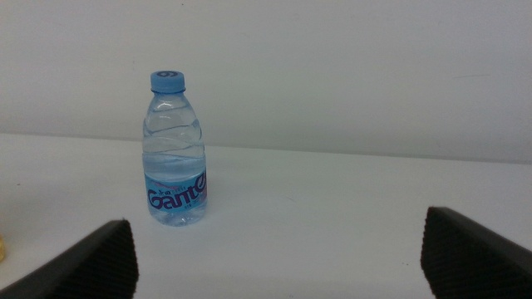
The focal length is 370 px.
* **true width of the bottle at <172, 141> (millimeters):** 63
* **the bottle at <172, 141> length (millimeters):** 171
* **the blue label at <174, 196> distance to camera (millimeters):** 408
